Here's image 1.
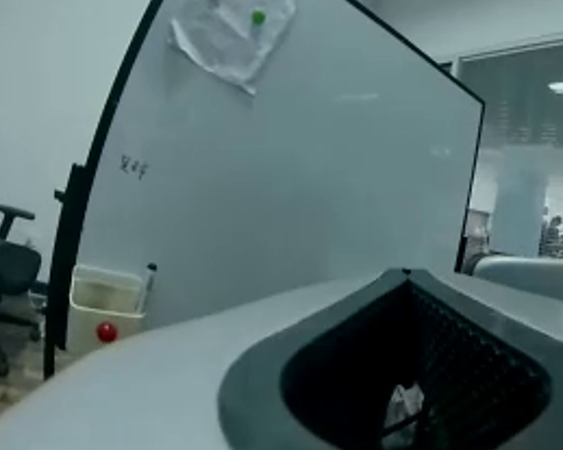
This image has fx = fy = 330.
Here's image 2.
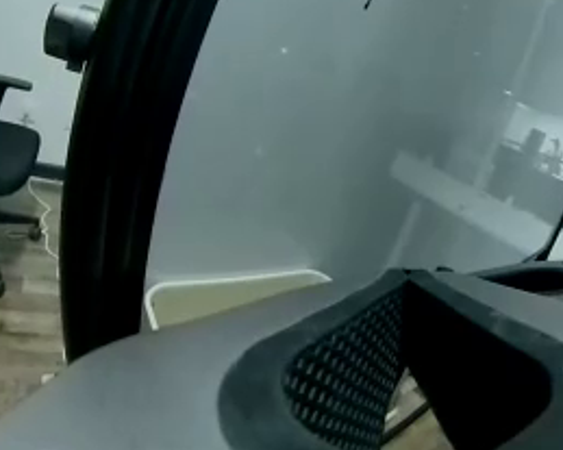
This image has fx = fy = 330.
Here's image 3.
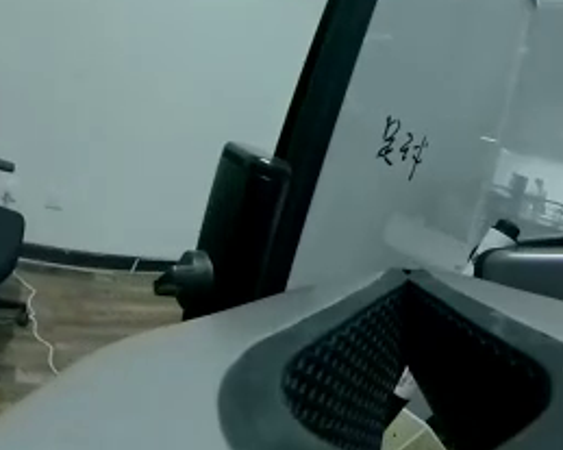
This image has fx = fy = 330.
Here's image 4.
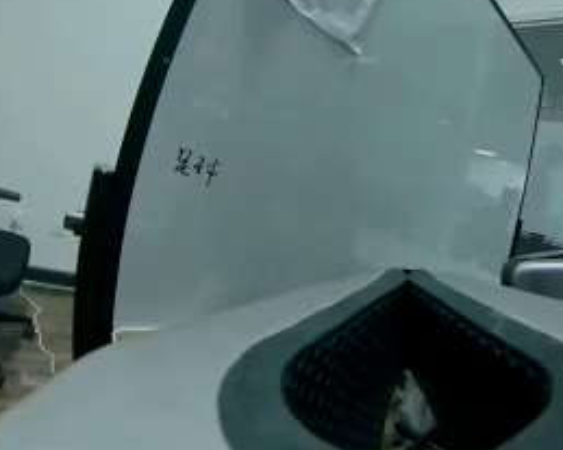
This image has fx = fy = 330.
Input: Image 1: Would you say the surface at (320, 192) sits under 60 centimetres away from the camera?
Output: No.
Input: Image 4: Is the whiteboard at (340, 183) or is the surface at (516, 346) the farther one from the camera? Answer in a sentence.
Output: Of the whiteboard at (340, 183) and the surface at (516, 346), the one farther from the camera is the whiteboard at (340, 183).
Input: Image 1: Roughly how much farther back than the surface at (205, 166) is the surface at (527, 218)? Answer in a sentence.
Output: Relative to the camera, the surface at (527, 218) is deeper than the surface at (205, 166) by 84.1 centimetres.
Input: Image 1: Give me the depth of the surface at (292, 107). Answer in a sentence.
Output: The estimated depth of the surface at (292, 107) from the camera is 71.1 centimetres.
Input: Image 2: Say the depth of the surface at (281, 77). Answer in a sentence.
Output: From the lens, the surface at (281, 77) is about 15.2 centimetres away.
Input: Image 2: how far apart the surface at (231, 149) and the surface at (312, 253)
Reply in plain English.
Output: Straight-line distance, the surface at (231, 149) to the surface at (312, 253): 10.1 centimetres.
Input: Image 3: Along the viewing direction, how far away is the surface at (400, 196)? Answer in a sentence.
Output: Relative to the camera, the surface at (400, 196) sits at a depth of 19.6 centimetres.
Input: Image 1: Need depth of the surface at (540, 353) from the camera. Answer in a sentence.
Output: Looking through the camera, the surface at (540, 353) is about 5.6 centimetres away.
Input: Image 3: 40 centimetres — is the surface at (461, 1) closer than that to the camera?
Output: Yes.
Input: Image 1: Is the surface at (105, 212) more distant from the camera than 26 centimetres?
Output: Yes.
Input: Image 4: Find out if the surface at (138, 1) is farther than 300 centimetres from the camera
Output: No.
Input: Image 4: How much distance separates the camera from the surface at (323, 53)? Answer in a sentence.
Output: Measured from the camera, the surface at (323, 53) is 39.0 centimetres away.
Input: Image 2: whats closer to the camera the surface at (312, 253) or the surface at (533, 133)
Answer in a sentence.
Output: For the surface at (312, 253) versus the surface at (533, 133), closer to the camera is the surface at (312, 253).
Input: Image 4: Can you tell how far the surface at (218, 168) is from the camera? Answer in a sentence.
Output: The distance between the lens and the surface at (218, 168) is 38.1 centimetres.
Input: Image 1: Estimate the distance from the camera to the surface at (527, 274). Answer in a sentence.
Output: In camera coordinates, the surface at (527, 274) has a depth of 10.5 centimetres.
